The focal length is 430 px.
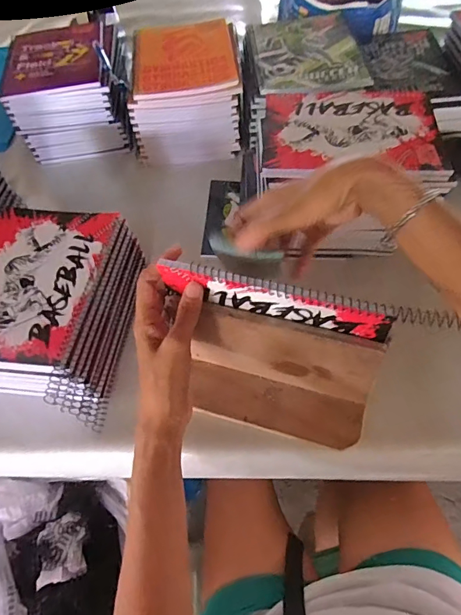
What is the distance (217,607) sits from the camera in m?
0.485

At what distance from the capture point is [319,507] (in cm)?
75.9

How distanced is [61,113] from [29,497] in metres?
0.523

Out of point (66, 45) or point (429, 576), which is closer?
point (429, 576)

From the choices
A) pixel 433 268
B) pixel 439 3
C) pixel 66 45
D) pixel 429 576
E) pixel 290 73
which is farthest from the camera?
pixel 439 3

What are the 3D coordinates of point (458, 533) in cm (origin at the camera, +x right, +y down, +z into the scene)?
(55.9, 55.5, 104.3)

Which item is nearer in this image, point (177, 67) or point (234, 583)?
point (234, 583)

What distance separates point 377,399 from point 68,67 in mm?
608

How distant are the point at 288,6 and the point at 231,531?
0.803 meters

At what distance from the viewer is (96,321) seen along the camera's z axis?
0.440 m

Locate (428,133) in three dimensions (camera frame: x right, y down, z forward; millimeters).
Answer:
(221, -194, 474)

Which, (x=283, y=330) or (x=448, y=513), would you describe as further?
(x=448, y=513)

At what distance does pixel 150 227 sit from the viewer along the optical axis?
0.588 meters

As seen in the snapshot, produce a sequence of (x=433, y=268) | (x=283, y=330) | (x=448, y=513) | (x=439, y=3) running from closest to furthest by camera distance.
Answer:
(x=433, y=268), (x=283, y=330), (x=439, y=3), (x=448, y=513)

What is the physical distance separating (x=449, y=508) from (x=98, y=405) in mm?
1020

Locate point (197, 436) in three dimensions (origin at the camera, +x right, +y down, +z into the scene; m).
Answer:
(-0.034, 0.133, 0.438)

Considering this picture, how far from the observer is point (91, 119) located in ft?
2.086

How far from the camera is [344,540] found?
0.568m

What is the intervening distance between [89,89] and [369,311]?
1.694ft

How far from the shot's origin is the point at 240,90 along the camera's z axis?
1.880 ft

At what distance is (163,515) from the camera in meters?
0.321

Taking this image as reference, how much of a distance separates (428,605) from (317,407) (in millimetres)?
244

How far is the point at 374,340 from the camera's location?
0.353m
